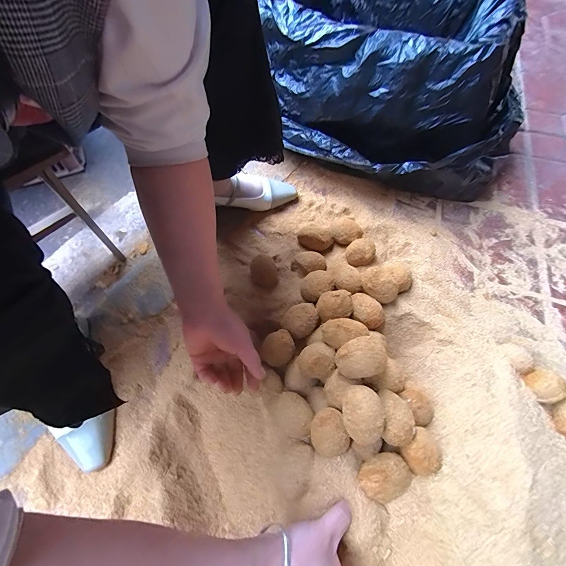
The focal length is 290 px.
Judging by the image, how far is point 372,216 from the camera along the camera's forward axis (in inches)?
24.65

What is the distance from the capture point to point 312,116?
0.618 m

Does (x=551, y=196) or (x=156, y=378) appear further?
(x=551, y=196)

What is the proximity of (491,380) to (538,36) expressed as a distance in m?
1.351

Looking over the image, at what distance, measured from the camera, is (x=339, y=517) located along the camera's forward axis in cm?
31.0

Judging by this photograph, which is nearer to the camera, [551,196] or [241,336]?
[241,336]

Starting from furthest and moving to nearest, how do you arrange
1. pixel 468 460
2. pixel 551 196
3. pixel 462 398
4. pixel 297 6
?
pixel 551 196
pixel 297 6
pixel 462 398
pixel 468 460

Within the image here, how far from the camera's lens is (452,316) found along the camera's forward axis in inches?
20.22

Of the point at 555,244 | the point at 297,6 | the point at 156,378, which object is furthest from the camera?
the point at 555,244

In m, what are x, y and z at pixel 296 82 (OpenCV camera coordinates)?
(0.029, -0.410, 0.603)

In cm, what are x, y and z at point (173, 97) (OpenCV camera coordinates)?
(-9.6, -16.3, 26.0)

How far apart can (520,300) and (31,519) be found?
725 mm

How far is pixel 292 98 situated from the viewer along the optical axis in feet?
2.030

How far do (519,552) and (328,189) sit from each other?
63.2cm

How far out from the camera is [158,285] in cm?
55.5

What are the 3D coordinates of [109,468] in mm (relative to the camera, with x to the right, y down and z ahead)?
(-242, 258, 411)

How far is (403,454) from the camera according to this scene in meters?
0.363

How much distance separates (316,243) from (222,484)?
41.7cm

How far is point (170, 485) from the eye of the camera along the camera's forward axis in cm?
38.9

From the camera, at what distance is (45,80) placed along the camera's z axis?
0.186 meters

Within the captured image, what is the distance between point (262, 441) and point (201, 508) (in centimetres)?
11.3

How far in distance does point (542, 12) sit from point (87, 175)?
173.2 cm

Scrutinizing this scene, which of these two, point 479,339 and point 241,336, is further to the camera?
point 479,339
